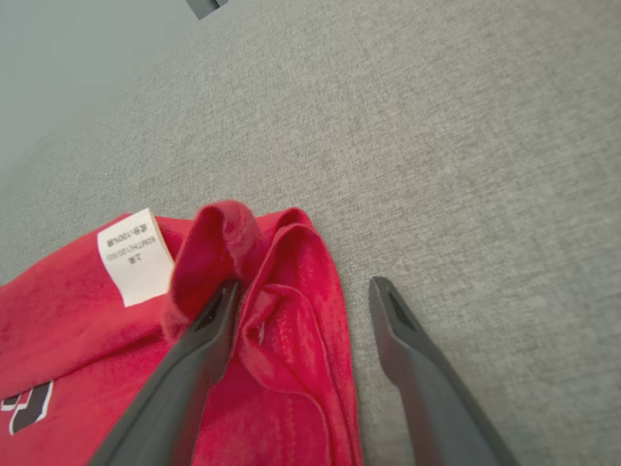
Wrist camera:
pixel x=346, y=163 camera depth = 12.0 cm.
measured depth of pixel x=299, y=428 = 8.4 cm.
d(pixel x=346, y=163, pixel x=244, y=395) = 8.5 cm.
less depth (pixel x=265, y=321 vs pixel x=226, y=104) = Pixel x=265, y=321.
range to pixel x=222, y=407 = 9.4 cm.
